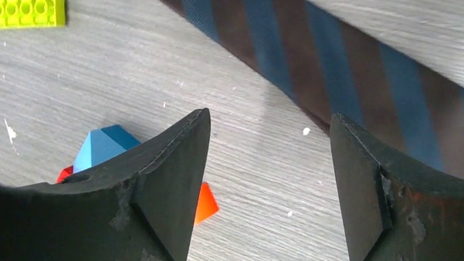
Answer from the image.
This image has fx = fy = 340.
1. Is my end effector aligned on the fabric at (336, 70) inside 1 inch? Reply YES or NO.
NO
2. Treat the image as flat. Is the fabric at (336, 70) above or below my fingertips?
above
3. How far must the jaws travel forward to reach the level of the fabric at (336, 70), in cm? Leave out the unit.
7
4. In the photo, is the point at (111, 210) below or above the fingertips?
below
